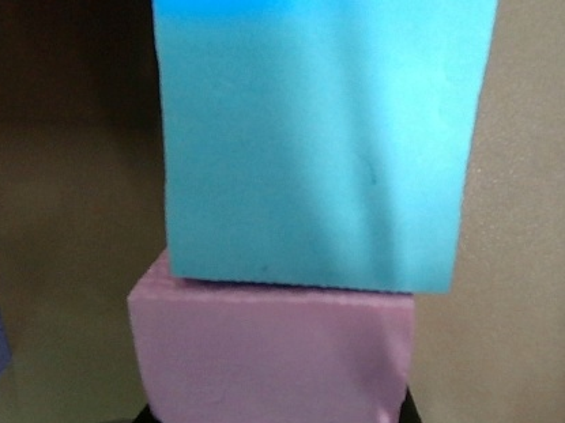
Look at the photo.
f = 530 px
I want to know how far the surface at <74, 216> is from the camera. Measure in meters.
0.172 m.

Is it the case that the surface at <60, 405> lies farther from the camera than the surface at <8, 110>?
Yes

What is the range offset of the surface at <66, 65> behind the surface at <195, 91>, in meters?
My estimate is 0.059 m.

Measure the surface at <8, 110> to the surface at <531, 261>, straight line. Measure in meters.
approx 0.167 m

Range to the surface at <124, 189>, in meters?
Roughly 0.167 m from the viewpoint.

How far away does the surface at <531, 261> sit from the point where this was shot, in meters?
I'd say 0.163 m.

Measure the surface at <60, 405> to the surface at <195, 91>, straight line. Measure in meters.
I get 0.157 m.

